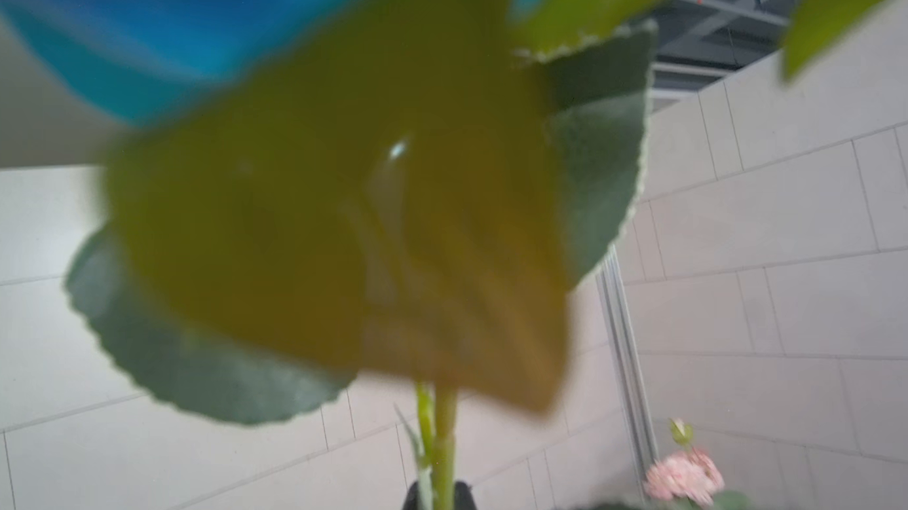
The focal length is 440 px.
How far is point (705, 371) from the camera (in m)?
0.727
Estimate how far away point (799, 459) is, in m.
0.628
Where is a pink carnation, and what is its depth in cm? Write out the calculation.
Pixel: (682, 475)
Endpoints: (649, 470), (723, 480)
Span in the image = sqrt((723 - 649)^2 + (480 - 470)^2) = 75 px
True span ≈ 9.1 cm
Distance = focal length * true span / span in the image = 440 * 9.1 / 75 = 53.4 cm
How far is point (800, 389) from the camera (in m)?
0.617
